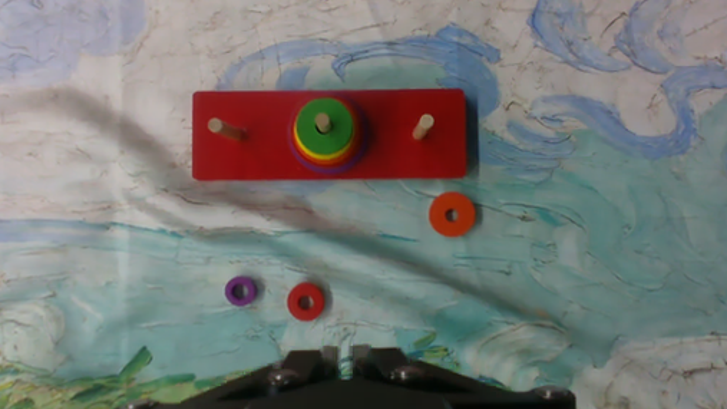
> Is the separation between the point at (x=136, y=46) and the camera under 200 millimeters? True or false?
False.
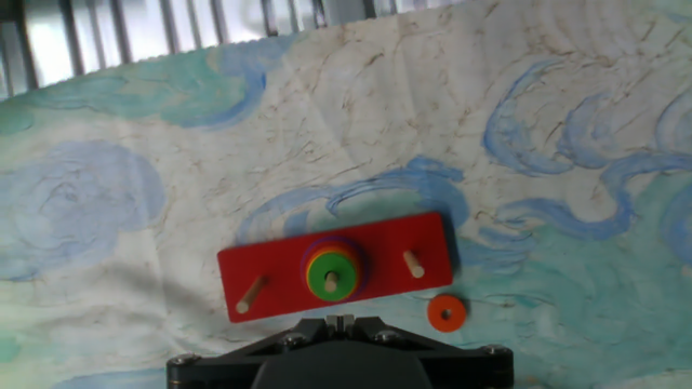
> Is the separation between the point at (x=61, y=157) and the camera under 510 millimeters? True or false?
True.
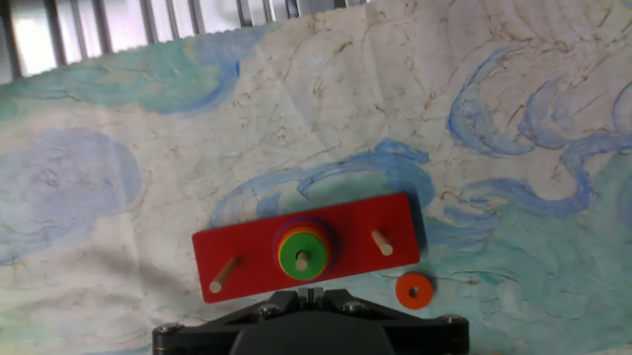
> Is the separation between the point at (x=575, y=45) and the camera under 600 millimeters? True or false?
True.
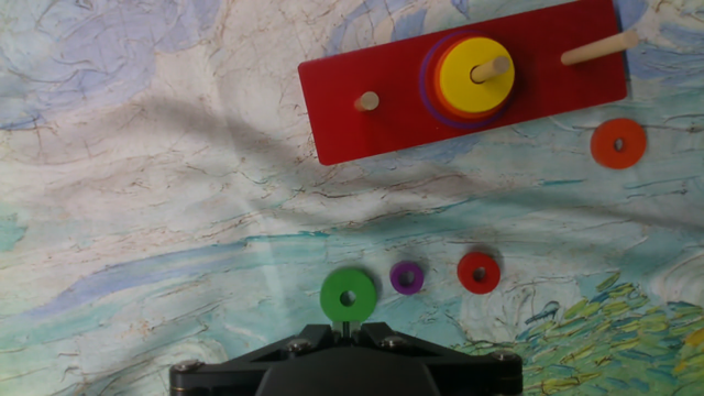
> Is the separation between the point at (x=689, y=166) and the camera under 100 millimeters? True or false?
False.
